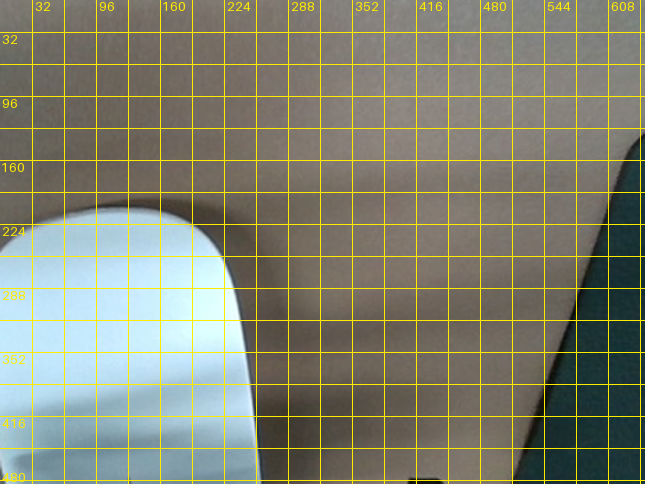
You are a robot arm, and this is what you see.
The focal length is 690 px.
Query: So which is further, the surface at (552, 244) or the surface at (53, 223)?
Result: the surface at (552, 244)
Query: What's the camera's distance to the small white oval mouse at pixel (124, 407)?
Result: approx. 148 millimeters
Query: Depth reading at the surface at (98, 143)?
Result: approx. 145 millimeters
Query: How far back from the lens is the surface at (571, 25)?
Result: approx. 151 millimeters
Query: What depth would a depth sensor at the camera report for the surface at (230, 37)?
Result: approx. 141 millimeters
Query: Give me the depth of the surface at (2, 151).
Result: approx. 142 millimeters
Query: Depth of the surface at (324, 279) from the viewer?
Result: approx. 164 millimeters
